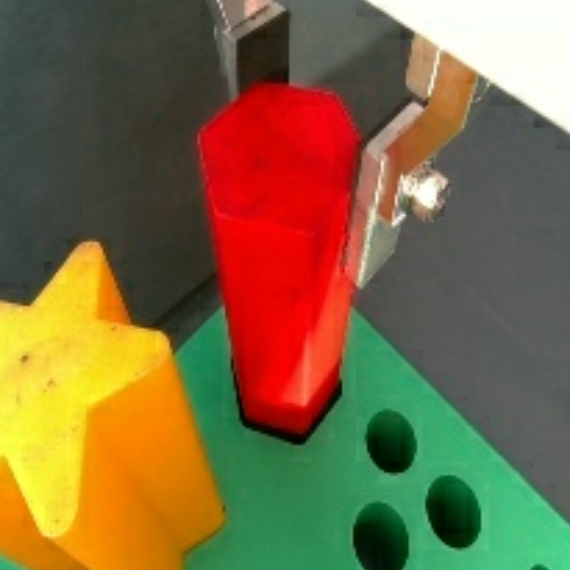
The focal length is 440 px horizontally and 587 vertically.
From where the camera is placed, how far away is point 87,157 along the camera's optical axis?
24.5 cm

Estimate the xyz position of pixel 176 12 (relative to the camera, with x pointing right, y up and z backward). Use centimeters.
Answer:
(-6.6, 12.5, -26.5)

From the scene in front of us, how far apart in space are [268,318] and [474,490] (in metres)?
0.108

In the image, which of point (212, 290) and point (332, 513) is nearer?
point (332, 513)

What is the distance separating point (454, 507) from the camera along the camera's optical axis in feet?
0.635

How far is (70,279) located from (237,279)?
47 millimetres

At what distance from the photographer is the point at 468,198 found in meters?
0.328

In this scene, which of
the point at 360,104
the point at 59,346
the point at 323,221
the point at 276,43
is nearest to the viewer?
the point at 59,346

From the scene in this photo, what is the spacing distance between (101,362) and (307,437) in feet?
0.377

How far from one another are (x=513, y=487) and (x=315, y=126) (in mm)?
139

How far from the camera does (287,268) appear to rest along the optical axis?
4.89 inches

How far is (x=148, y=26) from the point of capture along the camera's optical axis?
257 millimetres

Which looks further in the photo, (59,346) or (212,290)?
(212,290)

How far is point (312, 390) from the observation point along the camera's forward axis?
6.81 inches

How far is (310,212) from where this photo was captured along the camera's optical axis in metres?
0.118

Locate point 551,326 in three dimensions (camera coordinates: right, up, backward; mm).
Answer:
(169, -20, -275)

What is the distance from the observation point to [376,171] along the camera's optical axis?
0.357 feet

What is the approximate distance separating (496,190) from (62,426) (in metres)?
0.329

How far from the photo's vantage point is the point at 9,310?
100mm

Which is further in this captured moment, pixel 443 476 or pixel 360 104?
pixel 360 104

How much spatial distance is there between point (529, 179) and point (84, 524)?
1.164ft

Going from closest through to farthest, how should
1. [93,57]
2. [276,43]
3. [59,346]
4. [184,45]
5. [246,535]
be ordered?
[59,346]
[276,43]
[246,535]
[93,57]
[184,45]

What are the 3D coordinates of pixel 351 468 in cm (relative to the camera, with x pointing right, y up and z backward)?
(2.8, -5.8, -18.5)
